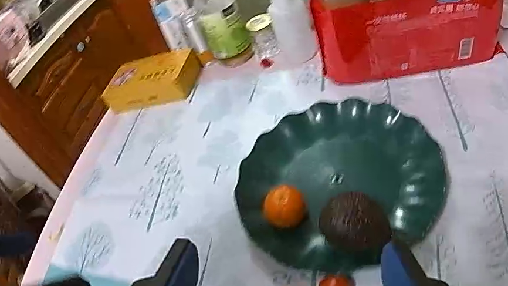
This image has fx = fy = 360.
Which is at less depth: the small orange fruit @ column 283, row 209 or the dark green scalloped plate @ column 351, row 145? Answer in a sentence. Checking the small orange fruit @ column 283, row 209 against the dark green scalloped plate @ column 351, row 145, the one with less depth is the small orange fruit.
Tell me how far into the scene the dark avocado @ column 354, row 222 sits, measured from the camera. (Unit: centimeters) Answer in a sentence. In this image, the depth of the dark avocado @ column 354, row 222 is roughly 32.1 centimeters.
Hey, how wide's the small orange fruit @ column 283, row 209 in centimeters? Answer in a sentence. Measured across, the small orange fruit @ column 283, row 209 comes to 4.5 centimeters.
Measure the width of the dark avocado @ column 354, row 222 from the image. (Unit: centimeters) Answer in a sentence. To grasp the dark avocado @ column 354, row 222, the gripper must open about 6.5 centimeters.
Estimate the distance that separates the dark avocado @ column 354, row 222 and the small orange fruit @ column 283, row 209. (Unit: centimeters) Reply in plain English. Straight-line distance, the dark avocado @ column 354, row 222 to the small orange fruit @ column 283, row 209: 8.2 centimeters.
